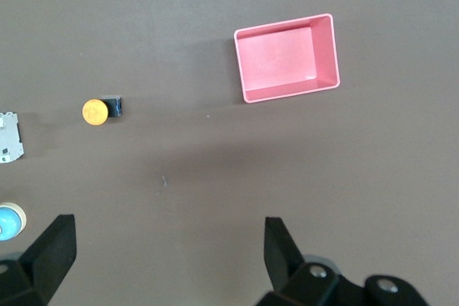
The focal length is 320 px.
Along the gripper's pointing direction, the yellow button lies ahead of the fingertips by 12.5in.
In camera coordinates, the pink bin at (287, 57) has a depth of 21.1in.
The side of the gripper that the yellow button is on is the left.
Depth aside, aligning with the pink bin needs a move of 6.7in right and 4.0in up.
